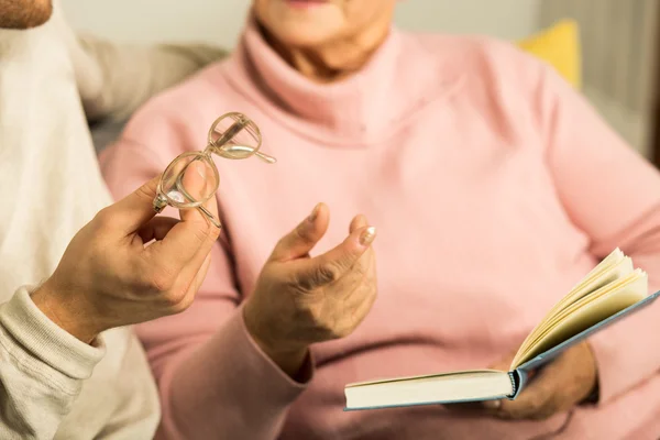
Query: Estimate how far from the lens the eyeglasses is. (in centimetres)
Result: 87.0 cm.
